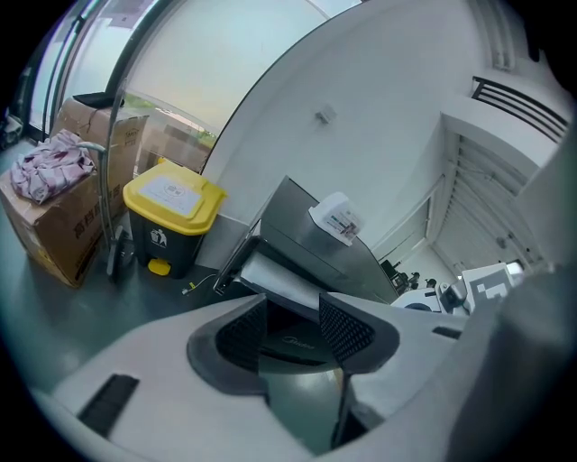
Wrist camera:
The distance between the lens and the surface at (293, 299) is 167 millimeters.
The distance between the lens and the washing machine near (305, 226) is 266 millimeters.
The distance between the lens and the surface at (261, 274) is 164 millimeters.
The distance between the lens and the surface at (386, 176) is 1022 millimeters.
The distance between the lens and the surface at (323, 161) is 789 millimeters.
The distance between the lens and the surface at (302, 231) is 238 millimeters.
